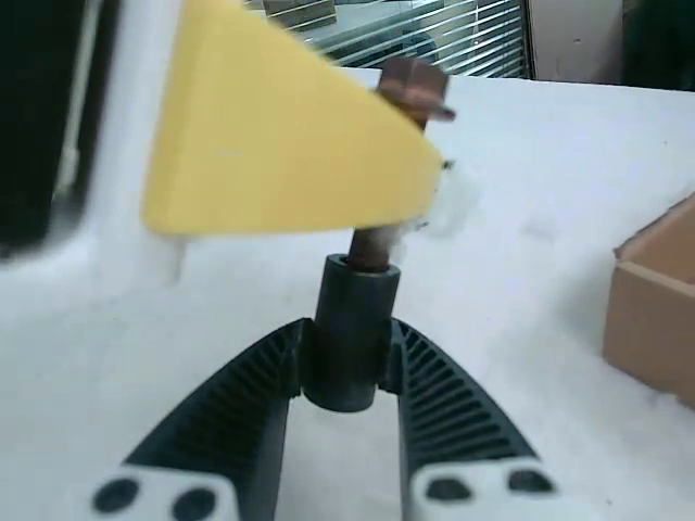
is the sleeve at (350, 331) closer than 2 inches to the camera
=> no
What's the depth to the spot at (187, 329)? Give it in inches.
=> 8.8
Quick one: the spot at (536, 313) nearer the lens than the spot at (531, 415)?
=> no
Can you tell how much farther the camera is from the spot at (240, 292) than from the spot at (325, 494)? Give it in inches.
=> 3.7
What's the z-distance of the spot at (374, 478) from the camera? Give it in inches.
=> 5.9
